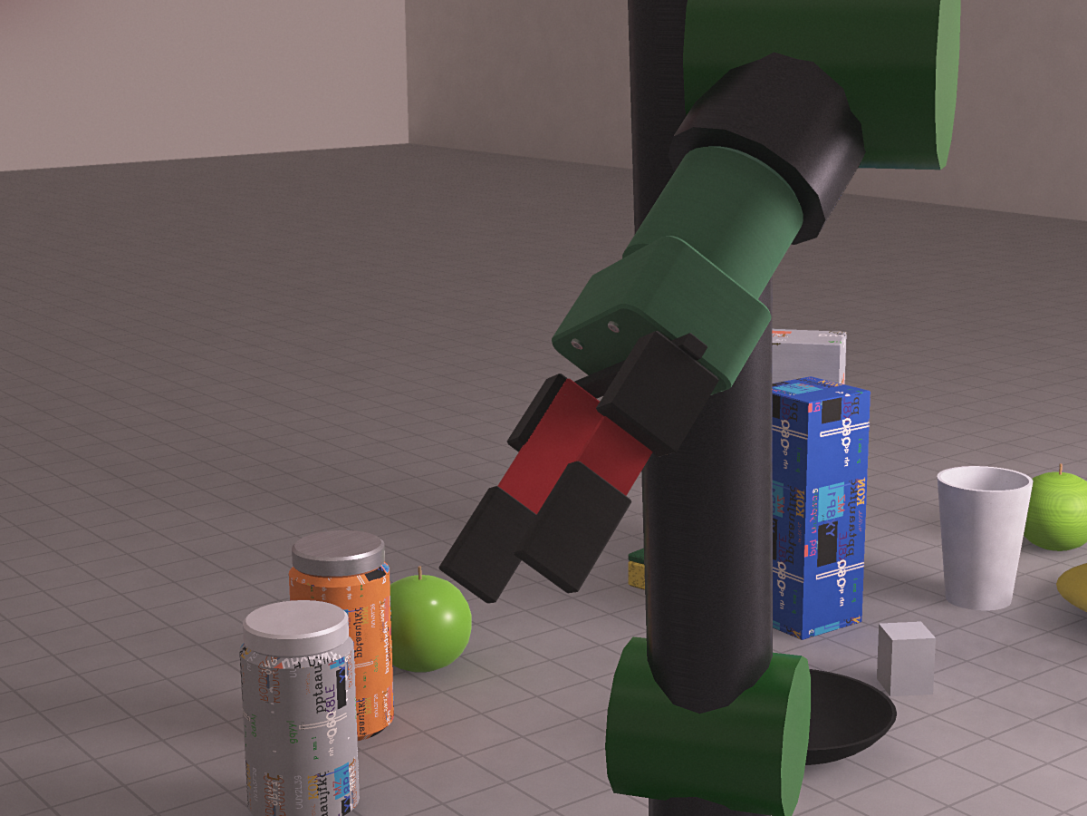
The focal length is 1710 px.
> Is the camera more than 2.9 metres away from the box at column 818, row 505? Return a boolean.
false
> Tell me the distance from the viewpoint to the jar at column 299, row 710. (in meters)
It's roughly 1.06 metres from the lens.
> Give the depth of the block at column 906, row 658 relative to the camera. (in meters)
It's 1.27 metres away.
